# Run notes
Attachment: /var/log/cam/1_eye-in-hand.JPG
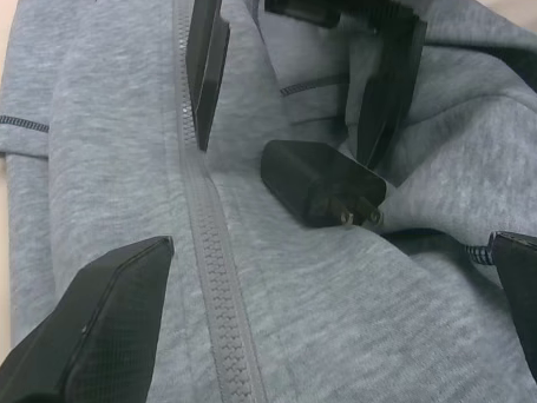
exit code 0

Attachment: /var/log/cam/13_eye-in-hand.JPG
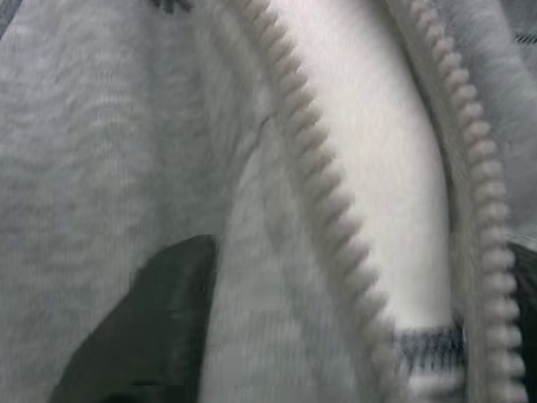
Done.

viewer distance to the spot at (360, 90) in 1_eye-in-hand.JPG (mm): 212
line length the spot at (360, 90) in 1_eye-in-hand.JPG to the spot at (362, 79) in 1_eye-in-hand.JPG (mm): 5
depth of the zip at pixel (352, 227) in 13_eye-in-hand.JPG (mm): 70
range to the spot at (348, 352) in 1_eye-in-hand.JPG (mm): 123
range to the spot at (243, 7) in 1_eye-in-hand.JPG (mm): 275
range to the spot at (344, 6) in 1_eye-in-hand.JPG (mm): 189
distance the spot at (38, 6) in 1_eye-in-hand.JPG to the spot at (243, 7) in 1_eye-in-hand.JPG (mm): 131
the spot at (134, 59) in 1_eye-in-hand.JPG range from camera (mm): 243
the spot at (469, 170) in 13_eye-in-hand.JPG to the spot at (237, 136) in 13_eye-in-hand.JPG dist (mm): 41
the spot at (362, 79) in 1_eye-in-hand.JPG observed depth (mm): 211
